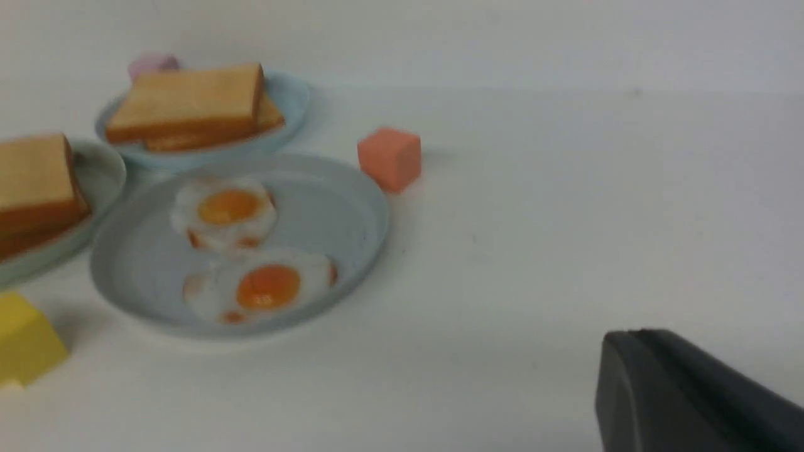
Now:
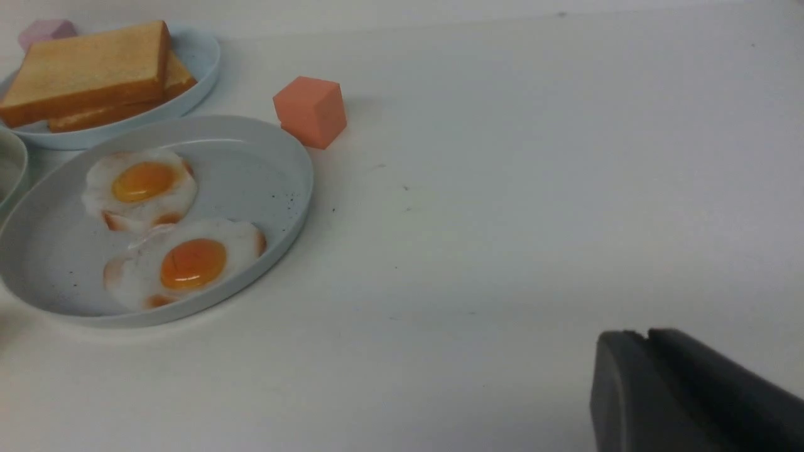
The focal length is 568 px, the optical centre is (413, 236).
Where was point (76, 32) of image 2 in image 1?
[180, 68]
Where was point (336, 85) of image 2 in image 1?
[417, 137]
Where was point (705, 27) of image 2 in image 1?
[784, 114]
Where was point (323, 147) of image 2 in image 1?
[398, 191]
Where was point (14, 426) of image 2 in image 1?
[85, 421]
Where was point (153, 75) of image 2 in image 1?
[247, 112]
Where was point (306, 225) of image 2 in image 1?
[376, 263]
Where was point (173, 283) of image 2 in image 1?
[249, 302]
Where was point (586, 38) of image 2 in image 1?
[662, 114]
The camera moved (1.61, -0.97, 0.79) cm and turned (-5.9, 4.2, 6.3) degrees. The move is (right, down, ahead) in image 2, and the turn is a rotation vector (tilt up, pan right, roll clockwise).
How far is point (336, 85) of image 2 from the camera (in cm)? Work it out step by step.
Match in image 1: (417, 137)
Lens distortion: small
With the camera's turn undone = (417, 137) rotated by (5.9, -4.2, -6.3) degrees = (360, 78)
Parallax in x = 360 - 336 = 24 px
Pixels from centre = 360 - 413 = -53 px
Depth = (focal length × move right - pixels from centre × move ahead) / parallax = (568 × 1.61 - (-53) × 0.79) / 24 = (914.48 - (-41.87)) / 24 = 956.35 / 24 = 39.8 cm
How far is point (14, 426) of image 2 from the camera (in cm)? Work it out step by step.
Match in image 1: (85, 421)
Lens distortion: small
With the camera's turn undone = (85, 421) rotated by (5.9, -4.2, -6.3) degrees = (58, 402)
Parallax in x = 58 - 14 = 44 px
Pixels from centre = 58 - 413 = -355 px
Depth = (focal length × move right - pixels from centre × move ahead) / parallax = (568 × 1.61 - (-355) × 0.79) / 44 = (914.48 - (-280.45)) / 44 = 1194.93 / 44 = 27.2 cm
